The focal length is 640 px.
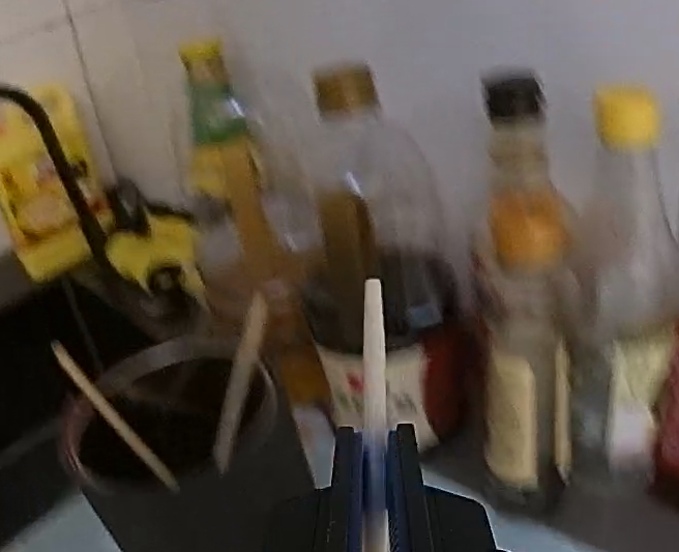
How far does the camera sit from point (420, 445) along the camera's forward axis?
1.390ft

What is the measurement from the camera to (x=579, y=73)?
0.33m

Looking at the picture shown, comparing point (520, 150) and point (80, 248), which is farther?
point (80, 248)

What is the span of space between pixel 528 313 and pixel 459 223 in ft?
0.53

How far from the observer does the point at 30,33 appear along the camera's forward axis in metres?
0.76

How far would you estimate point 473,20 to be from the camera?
1.187ft

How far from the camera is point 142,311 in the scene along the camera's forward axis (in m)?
0.68

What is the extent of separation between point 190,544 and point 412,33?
0.33 m

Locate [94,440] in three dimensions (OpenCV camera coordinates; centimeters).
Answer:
(-11.7, 7.8, 28.1)

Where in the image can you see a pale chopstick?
(376, 357)

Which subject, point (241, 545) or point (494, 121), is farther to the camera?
point (494, 121)

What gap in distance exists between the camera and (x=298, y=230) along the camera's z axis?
1.413 feet

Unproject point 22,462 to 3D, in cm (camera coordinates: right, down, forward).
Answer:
(-43.6, 25.2, 77.1)

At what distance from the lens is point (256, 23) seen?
0.51 m

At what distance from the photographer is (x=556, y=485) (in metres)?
0.36

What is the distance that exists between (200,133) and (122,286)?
0.28 meters

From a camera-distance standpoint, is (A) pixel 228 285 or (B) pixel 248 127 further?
(B) pixel 248 127

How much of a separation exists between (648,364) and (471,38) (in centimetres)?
21.9
